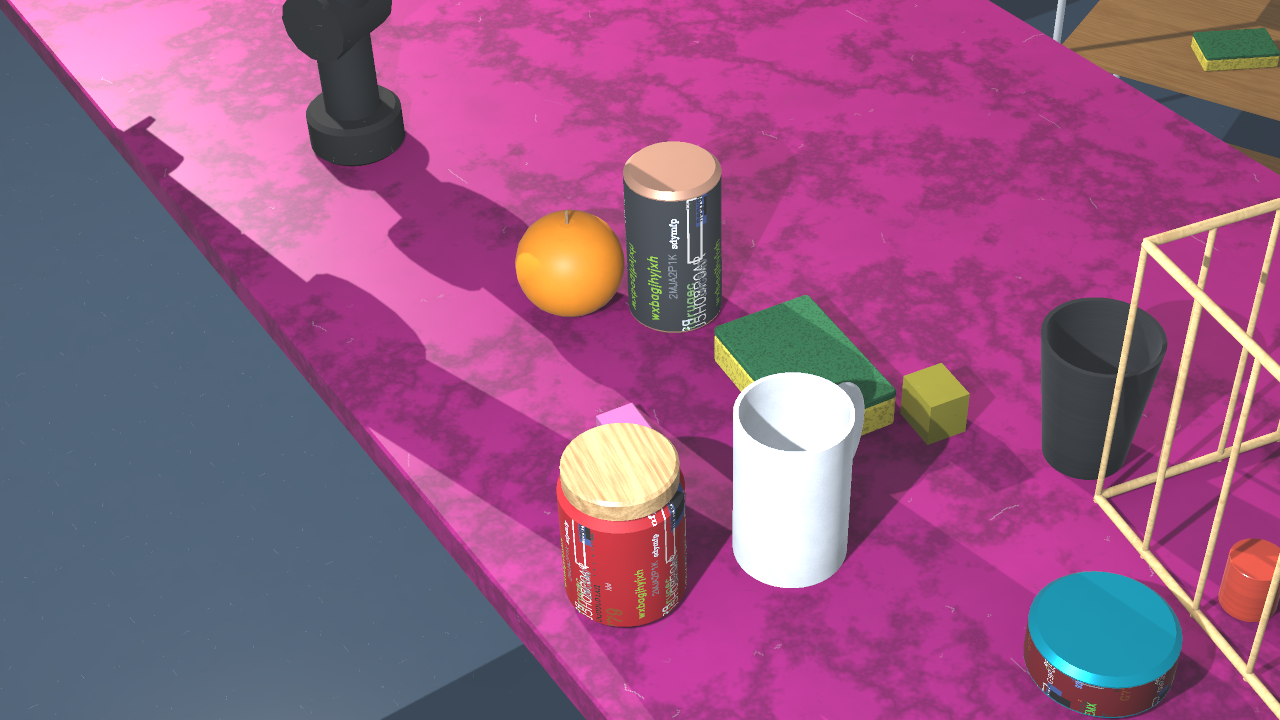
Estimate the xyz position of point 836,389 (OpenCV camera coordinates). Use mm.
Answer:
(115, 17, 1071)

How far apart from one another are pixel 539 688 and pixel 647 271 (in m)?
1.063

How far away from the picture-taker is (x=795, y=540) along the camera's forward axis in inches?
42.38

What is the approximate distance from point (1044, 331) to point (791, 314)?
0.191 metres

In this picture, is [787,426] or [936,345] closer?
[787,426]

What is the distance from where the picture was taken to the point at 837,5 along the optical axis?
1.610 meters

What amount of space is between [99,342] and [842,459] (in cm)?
190.0

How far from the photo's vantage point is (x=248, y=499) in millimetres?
2458

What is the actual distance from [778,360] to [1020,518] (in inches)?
7.47

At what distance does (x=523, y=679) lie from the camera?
221.4 cm

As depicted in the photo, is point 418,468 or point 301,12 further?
point 301,12

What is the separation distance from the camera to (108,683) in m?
2.229

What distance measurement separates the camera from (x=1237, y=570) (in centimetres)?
105.6

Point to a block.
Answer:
(934, 403)

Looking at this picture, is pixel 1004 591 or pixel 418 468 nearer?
pixel 1004 591

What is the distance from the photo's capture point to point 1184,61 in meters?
2.663

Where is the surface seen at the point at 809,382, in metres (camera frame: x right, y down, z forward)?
(0.100, 0.013, 1.082)

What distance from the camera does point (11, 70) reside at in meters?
3.289
